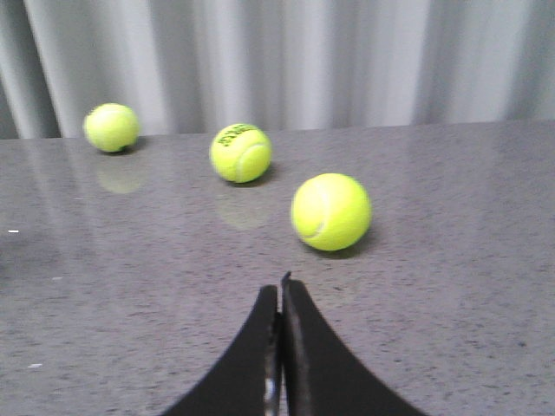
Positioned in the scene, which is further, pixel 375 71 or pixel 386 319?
pixel 375 71

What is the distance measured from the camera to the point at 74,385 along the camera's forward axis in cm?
26.7

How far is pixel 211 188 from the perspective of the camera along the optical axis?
0.488 metres

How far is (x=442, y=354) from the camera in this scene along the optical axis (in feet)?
0.901

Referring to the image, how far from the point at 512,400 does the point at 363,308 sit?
103mm

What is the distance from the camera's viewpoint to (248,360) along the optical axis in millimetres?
77

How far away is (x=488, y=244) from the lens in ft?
1.223

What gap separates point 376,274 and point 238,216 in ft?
0.507

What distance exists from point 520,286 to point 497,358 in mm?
79

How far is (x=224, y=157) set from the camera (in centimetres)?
46.6

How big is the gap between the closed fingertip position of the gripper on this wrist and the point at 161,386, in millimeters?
184

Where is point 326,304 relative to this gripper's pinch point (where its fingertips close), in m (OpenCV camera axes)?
(0.035, 0.047, 0.200)

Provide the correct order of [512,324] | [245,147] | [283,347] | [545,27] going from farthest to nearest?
[545,27] > [245,147] > [512,324] > [283,347]

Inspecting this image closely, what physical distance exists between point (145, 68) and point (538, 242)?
20.99 inches

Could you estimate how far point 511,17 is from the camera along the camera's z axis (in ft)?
1.928

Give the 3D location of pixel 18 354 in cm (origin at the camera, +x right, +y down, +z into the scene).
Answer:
(-17.2, 10.6, 29.0)

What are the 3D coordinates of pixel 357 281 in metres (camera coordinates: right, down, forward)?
(0.066, 0.066, 0.338)

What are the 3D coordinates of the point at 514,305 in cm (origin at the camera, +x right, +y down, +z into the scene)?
(17.2, 7.7, 30.9)

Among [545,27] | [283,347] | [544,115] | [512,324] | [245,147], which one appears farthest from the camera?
[544,115]

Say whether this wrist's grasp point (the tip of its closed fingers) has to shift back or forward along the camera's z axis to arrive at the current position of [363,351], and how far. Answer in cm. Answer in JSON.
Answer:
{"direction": "forward", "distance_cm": 16.2}

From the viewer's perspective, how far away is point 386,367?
26.7 cm

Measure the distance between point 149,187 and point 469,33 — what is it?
0.485m

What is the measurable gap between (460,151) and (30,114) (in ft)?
2.055

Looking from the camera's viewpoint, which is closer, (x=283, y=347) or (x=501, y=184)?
(x=283, y=347)

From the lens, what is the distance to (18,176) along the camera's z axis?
0.543 m

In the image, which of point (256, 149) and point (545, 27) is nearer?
point (256, 149)

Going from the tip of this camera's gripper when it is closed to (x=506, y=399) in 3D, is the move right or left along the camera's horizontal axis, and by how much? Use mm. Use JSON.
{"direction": "right", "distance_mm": 129}
